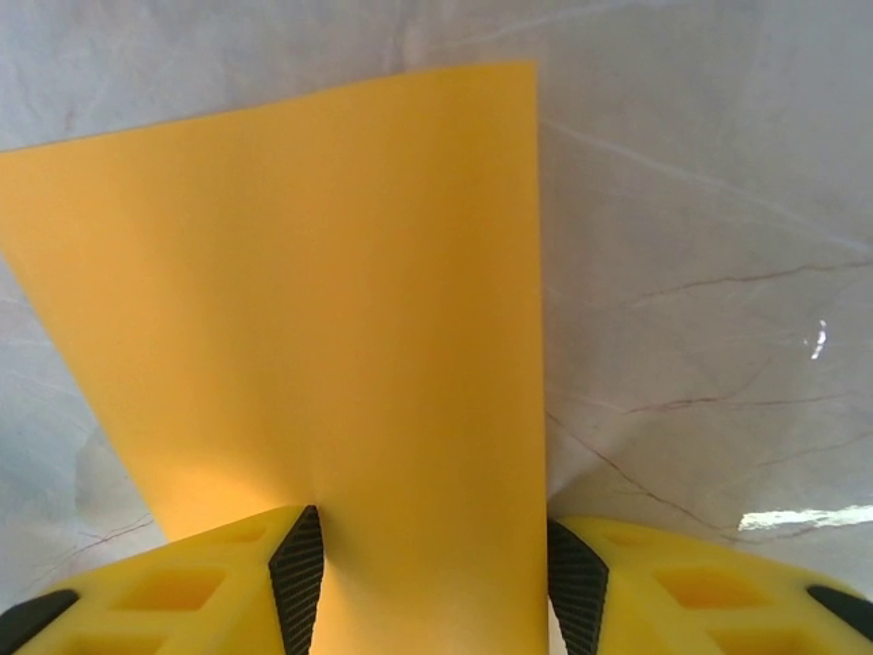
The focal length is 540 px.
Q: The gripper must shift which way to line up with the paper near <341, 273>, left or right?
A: left
